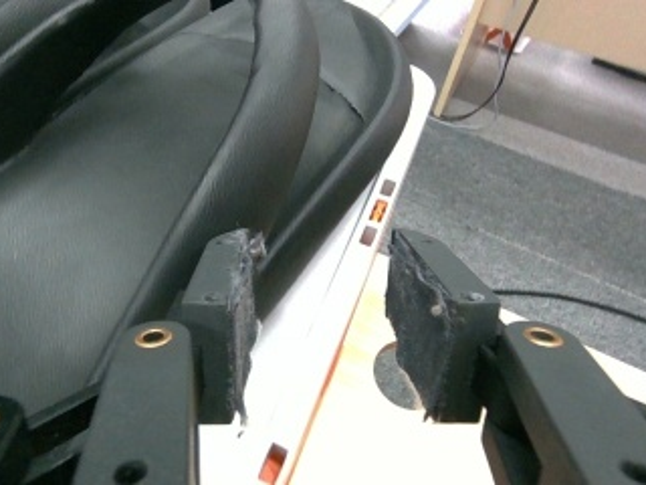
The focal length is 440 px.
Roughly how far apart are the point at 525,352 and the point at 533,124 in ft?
5.593

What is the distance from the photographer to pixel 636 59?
121.8cm

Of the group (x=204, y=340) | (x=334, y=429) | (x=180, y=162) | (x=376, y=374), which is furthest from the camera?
(x=376, y=374)

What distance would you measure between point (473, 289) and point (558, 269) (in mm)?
1267

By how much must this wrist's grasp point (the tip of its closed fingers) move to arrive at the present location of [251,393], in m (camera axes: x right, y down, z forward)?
(-0.020, 0.038, 0.015)

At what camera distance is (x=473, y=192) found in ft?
4.392

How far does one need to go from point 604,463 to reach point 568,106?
6.175 feet

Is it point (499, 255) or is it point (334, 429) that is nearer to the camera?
point (334, 429)

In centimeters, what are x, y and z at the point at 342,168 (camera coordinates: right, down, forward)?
(0.7, -2.8, 16.6)

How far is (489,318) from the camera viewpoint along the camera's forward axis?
74 mm

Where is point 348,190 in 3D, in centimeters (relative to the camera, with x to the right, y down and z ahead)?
(0.9, -1.9, 16.6)

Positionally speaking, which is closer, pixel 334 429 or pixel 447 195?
pixel 334 429

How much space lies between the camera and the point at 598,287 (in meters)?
1.176

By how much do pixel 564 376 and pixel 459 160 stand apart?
1.443 metres

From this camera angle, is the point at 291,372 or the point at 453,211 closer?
the point at 291,372

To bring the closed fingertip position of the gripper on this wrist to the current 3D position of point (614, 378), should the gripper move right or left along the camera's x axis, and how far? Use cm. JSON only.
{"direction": "right", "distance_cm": 20.5}

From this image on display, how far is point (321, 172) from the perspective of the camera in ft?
0.540

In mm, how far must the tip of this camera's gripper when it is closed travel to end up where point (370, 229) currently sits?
56

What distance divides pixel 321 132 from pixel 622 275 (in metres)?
1.297

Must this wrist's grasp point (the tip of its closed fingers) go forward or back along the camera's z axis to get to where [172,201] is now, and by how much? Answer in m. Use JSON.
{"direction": "forward", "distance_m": 0.046}

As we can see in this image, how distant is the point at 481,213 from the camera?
129.4 cm

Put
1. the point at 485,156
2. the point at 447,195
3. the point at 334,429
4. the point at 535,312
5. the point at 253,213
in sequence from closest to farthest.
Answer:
the point at 253,213 < the point at 334,429 < the point at 535,312 < the point at 447,195 < the point at 485,156

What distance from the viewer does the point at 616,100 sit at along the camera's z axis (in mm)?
1698

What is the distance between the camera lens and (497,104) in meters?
1.619

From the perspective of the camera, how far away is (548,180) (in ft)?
4.586

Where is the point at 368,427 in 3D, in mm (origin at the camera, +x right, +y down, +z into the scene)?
(29, 120, 288)
